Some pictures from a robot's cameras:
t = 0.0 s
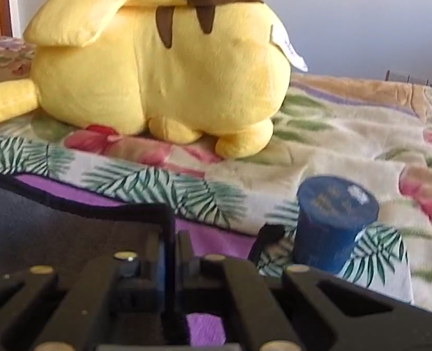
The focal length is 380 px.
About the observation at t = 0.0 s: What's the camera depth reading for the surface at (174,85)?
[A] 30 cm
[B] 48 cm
[B] 48 cm
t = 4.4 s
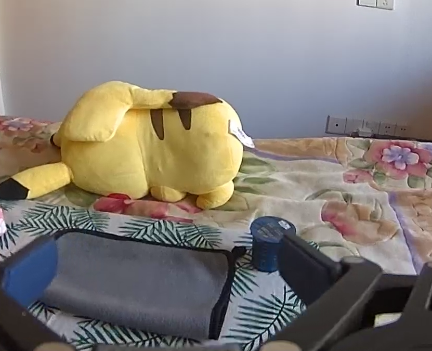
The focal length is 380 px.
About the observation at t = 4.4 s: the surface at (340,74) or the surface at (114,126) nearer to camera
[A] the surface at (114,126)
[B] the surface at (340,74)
[A] the surface at (114,126)
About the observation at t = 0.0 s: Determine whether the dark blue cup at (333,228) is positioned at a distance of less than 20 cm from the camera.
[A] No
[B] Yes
[A] No
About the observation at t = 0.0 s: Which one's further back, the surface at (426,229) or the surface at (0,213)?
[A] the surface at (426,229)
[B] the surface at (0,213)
[A] the surface at (426,229)
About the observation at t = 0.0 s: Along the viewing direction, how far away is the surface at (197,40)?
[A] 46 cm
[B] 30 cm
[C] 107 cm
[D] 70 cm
[A] 46 cm
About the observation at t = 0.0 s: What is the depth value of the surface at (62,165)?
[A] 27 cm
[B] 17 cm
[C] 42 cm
[C] 42 cm
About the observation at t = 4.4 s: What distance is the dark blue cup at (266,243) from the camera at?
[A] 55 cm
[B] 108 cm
[A] 55 cm
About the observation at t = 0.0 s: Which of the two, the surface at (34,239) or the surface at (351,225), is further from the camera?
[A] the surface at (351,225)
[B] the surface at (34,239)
[A] the surface at (351,225)
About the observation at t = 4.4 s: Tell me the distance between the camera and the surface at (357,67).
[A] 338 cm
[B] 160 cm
[B] 160 cm
